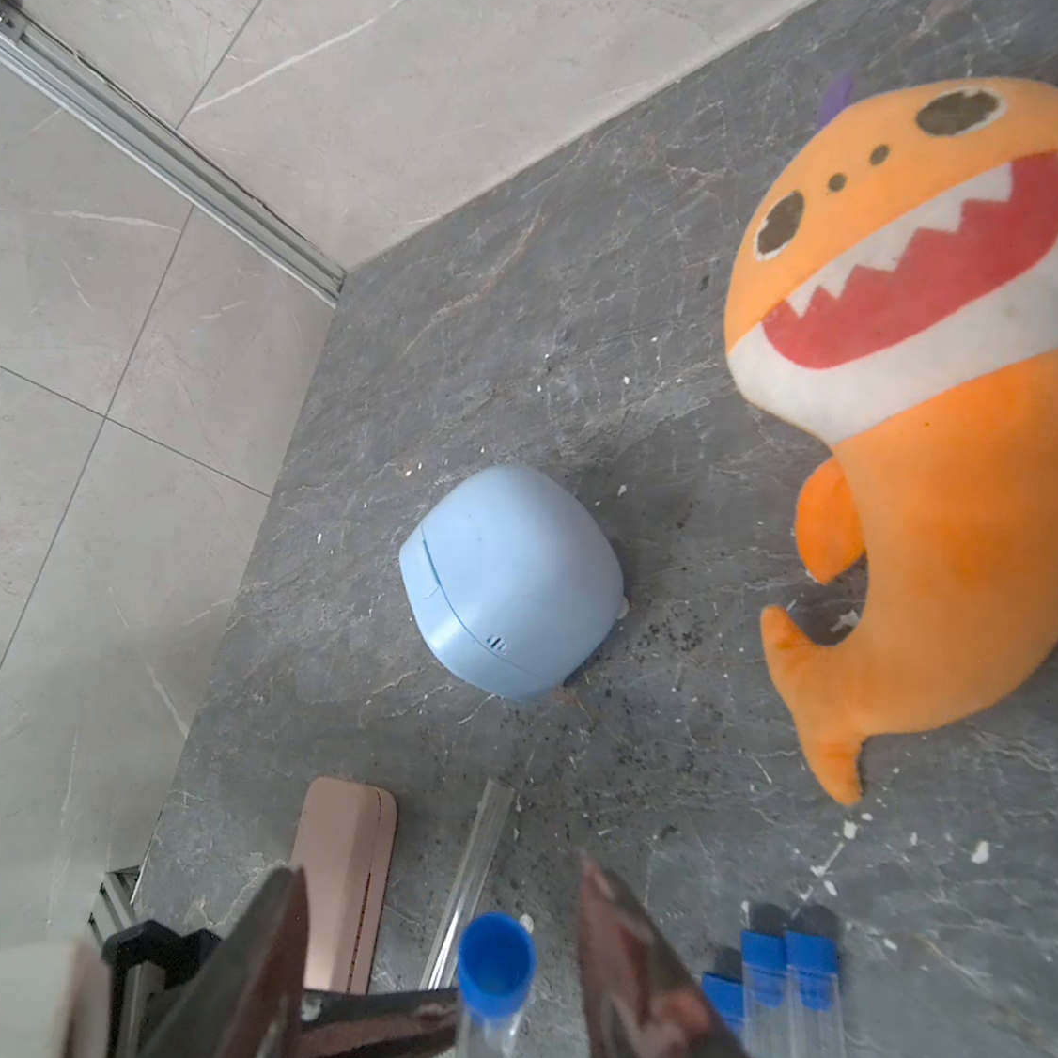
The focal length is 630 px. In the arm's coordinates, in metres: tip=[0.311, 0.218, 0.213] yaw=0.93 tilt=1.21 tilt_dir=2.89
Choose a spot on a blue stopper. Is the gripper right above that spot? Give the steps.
Blue stopper: at (497, 955)
Spot straight below the gripper: (872, 950)
Error right in the picture ≈ -0.022 m
Error up in the picture ≈ -0.005 m
Picture right, in the arm's axes = (cos(yaw), sin(yaw)) = (cos(0.93), sin(0.93)) = (0.598, 0.802)
Picture up, in the arm's axes = (-sin(yaw), cos(yaw)) = (-0.802, 0.598)
Move = error right × picture right + error up × picture up = -0.022 × (0.598, 0.802) + (-0.005) × (-0.802, 0.598) = (-0.009, -0.021) m
Goal = tip + move = (0.311, 0.218) + (-0.009, -0.021) = (0.302, 0.197) m
Length of the move = √((-0.009)² + (-0.021)²) = 0.023 m
Lined up (within 0.02 m)? 0.023 ≥ 0.02, so no
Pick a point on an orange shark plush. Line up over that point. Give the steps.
Orange shark plush: at (948, 226)
Spot straight below the gripper: (872, 950)
Error right in the picture ≈ 0.102 m
Error up in the picture ≈ 0.167 m
Picture right, in the arm's axes = (cos(yaw), sin(yaw)) = (cos(0.93), sin(0.93)) = (0.598, 0.802)
Picture up, in the arm's axes = (-sin(yaw), cos(yaw)) = (-0.802, 0.598)
Move = error right × picture right + error up × picture up = 0.102 × (0.598, 0.802) + 0.167 × (-0.802, 0.598) = (-0.073, 0.182) m
Goal = tip + move = (0.311, 0.218) + (-0.073, 0.182) = (0.238, 0.400) m
Length of the move = √((-0.073)² + 0.182²) = 0.196 m
Already lined up (within 0.02 m)? 0.196 ≥ 0.02, so no
